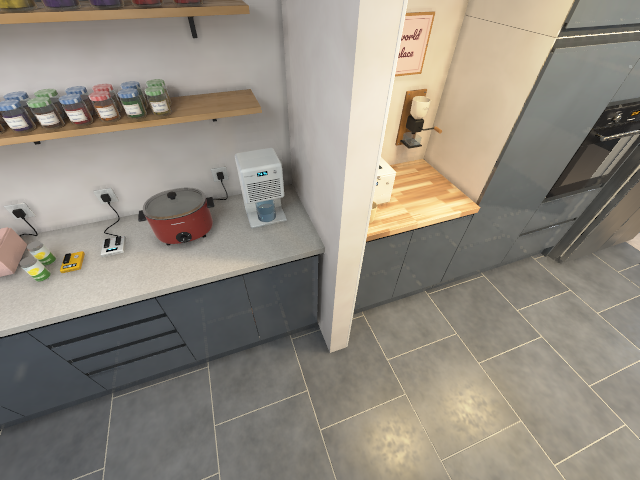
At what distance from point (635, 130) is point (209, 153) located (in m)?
2.440

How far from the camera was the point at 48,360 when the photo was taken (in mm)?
1403

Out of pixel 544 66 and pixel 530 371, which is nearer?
pixel 544 66

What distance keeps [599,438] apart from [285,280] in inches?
80.00

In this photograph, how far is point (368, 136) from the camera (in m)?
0.978

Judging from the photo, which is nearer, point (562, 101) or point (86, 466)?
point (562, 101)

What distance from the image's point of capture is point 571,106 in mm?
1481

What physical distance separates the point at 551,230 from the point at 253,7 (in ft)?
8.464

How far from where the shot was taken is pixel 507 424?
176.7 cm

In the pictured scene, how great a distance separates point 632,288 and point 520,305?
104.1 cm

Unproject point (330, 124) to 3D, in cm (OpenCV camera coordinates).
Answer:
(3.8, -41.5, 107.0)

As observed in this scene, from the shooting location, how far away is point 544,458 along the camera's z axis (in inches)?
65.06

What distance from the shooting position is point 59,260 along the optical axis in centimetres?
143.2

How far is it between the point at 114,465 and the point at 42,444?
45.5 cm

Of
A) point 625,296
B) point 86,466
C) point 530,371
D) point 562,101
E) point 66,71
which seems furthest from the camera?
point 625,296

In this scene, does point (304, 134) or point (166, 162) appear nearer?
point (304, 134)

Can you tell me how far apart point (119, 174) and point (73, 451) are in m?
1.544

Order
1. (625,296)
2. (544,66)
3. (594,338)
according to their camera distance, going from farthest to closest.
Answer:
1. (625,296)
2. (594,338)
3. (544,66)

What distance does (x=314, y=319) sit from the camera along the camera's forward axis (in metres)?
2.021

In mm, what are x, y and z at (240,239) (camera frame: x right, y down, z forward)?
(-414, -3, 1550)

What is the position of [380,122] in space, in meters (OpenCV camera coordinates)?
(0.195, -0.378, 0.958)

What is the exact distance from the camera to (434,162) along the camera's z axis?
2.060m

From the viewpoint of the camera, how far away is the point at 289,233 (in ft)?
5.208
